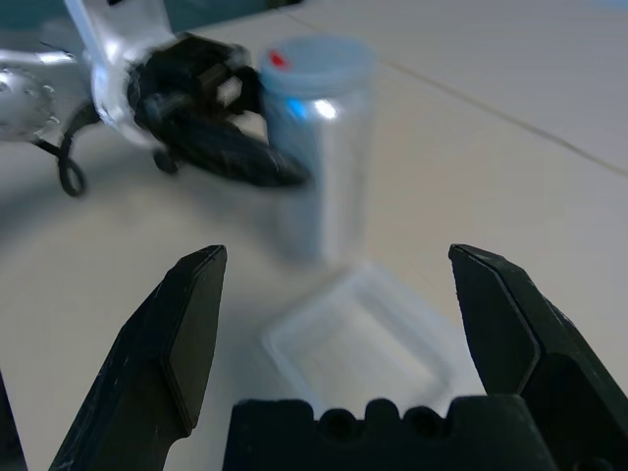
<question>Given the point at <273, 186> and the point at <595, 333>, return the one closer to the camera.</question>
<answer>point at <273, 186></answer>
<question>Verify: the point at <404, 270> has smaller depth from the camera than the point at <104, 66>. Yes or no?</question>
<answer>no</answer>
<question>What is the direct line distance between the point at <83, 275> and the point at <357, 435> (mm)?</question>
<answer>342</answer>
<question>What's the depth of the point at <357, 435> in this frame (mm)?</question>
<answer>60</answer>
<question>distance camera the point at <83, 275>
In mm, please.</question>
<answer>335</answer>
<question>What's the distance to the point at <418, 226> from the camera position (mm)?</question>
<answer>375</answer>
<question>What's the straight distance from the point at <404, 270> over to the point at <595, 333> (mm)?</question>
<answer>148</answer>
<question>What's the length of the vector from the point at <104, 66> to the point at <418, 226> (mm)?</question>
<answer>288</answer>
